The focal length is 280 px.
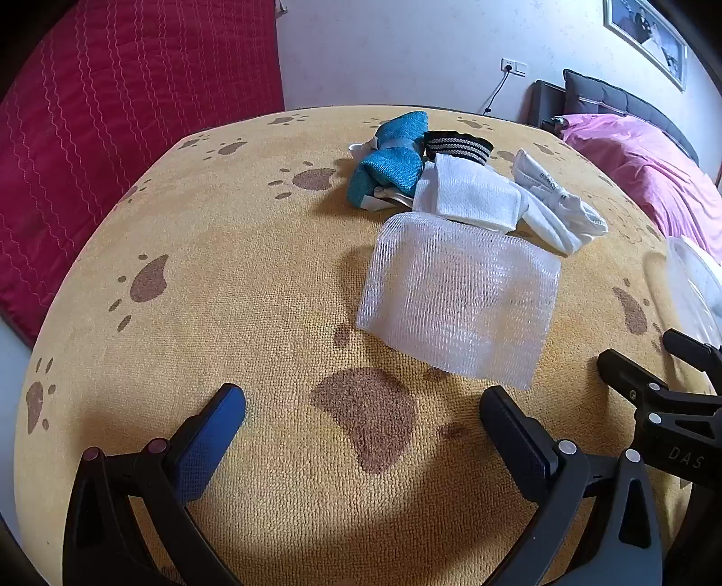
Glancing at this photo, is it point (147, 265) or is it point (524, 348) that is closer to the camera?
point (524, 348)

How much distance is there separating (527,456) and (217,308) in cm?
15.7

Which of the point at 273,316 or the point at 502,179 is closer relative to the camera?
the point at 273,316

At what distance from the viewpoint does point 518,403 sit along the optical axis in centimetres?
10.7

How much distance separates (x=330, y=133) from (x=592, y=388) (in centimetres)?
36.3

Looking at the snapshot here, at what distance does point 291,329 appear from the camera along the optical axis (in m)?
0.13

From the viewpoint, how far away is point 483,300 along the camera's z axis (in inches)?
3.96

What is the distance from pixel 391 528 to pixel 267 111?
157.8 centimetres

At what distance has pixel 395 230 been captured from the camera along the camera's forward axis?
0.13 metres

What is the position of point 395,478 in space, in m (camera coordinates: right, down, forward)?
(0.013, 0.066, 0.091)

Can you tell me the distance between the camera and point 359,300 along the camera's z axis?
142mm

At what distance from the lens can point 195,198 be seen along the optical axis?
0.22 m

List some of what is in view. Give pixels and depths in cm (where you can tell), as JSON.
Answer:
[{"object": "black-and-white striped band", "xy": [457, 146]}, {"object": "yellow paw-print blanket", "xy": [247, 279], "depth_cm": 15.1}, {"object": "white folded cloth", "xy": [469, 194], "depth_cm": 15.4}]

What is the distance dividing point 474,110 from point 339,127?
1.56 metres

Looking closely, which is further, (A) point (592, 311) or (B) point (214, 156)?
(B) point (214, 156)

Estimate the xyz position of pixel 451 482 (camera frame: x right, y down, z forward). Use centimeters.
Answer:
(3.5, 6.9, 8.9)

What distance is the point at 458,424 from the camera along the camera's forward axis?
4.08 inches

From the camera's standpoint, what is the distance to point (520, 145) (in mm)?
320
